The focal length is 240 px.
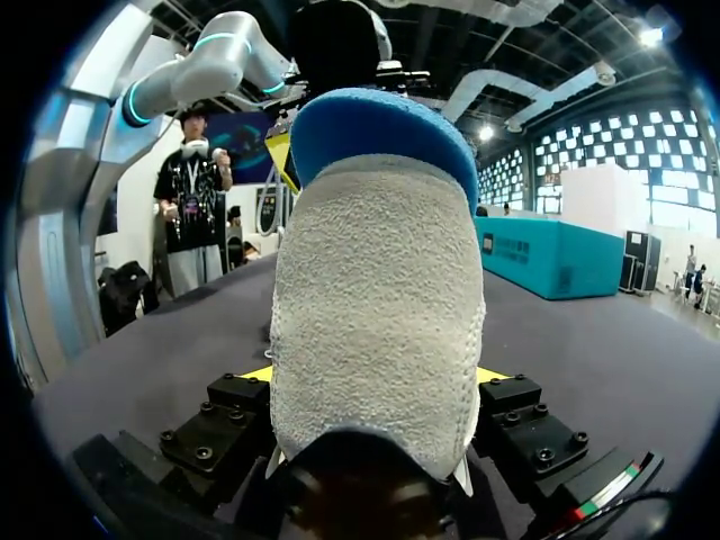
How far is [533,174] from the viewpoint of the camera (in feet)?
16.610

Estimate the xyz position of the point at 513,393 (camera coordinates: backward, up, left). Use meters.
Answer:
(-0.068, -0.043, -0.050)

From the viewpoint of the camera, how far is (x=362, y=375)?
0.164 ft

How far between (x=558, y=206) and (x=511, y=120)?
2743 mm

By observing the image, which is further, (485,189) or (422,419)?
(485,189)

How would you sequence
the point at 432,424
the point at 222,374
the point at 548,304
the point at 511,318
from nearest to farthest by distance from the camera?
the point at 432,424 < the point at 222,374 < the point at 511,318 < the point at 548,304

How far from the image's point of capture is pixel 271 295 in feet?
1.131

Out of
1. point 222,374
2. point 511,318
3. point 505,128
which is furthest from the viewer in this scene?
point 505,128

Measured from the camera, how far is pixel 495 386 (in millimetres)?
77

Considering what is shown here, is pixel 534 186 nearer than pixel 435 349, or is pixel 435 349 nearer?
pixel 435 349

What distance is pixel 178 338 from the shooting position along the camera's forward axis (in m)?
0.183

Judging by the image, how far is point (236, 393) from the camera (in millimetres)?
68

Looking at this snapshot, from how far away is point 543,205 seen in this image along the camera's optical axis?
191.22 inches

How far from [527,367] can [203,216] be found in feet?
5.201

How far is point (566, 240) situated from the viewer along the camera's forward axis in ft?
1.021

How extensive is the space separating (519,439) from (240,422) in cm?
8.4

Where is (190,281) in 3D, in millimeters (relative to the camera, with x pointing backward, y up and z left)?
(-1109, -31, 1111)

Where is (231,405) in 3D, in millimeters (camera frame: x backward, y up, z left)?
(-65, -47, 53)

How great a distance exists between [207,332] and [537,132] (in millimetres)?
7633

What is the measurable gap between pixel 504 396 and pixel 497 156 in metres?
8.022

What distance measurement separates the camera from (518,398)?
6.6cm

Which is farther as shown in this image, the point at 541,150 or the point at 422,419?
the point at 541,150
